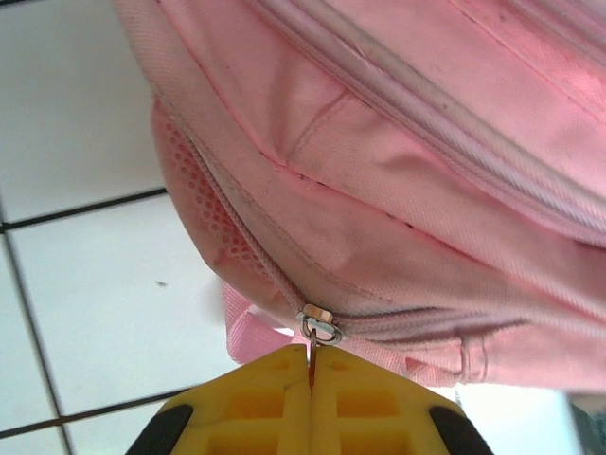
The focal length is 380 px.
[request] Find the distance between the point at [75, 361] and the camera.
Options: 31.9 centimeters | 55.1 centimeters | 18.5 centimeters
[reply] 18.5 centimeters
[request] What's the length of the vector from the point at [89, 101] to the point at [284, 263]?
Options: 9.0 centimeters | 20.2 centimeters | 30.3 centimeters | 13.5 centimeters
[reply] 13.5 centimeters
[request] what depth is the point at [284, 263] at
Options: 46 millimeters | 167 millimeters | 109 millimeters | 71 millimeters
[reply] 109 millimeters
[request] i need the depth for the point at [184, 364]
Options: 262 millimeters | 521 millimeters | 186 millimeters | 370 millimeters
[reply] 186 millimeters
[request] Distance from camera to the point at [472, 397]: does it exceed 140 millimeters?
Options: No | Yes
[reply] Yes
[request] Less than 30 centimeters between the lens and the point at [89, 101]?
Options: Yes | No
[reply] Yes
